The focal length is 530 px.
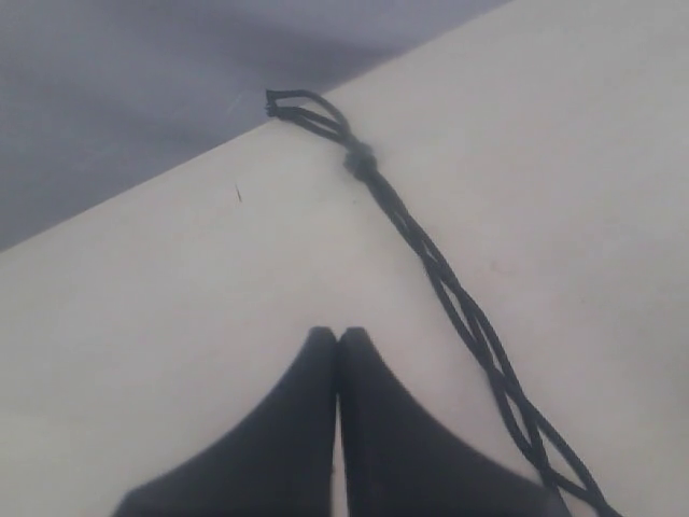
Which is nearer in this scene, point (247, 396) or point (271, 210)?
point (247, 396)

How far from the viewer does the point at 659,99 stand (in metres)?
0.512

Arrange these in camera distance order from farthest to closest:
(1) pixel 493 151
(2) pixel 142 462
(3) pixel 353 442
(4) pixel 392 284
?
(1) pixel 493 151, (4) pixel 392 284, (2) pixel 142 462, (3) pixel 353 442

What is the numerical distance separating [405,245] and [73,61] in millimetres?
406

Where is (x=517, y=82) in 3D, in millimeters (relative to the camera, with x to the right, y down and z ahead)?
(185, -162, 565)

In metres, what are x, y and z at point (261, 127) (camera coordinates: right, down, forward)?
(-0.092, -0.121, 0.600)

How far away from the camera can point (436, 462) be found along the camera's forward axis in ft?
0.201

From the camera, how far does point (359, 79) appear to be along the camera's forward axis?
622 mm

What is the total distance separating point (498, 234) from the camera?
17.77 inches

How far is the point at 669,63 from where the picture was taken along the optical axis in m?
0.542

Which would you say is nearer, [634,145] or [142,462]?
[142,462]

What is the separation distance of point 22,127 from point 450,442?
2.182 ft

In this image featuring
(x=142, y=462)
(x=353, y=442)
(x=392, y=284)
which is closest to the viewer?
(x=353, y=442)

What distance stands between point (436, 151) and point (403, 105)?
83mm

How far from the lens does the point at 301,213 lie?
20.12 inches

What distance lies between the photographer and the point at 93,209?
0.559 meters

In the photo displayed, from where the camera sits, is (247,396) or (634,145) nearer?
(247,396)

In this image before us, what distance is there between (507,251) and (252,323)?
0.220m

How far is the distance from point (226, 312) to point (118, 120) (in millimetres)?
314

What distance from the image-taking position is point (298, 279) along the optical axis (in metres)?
0.464

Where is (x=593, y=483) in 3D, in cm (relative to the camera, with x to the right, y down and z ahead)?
(15.5, 15.3, 33.0)

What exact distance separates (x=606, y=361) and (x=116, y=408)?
0.365 metres

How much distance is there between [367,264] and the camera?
461mm
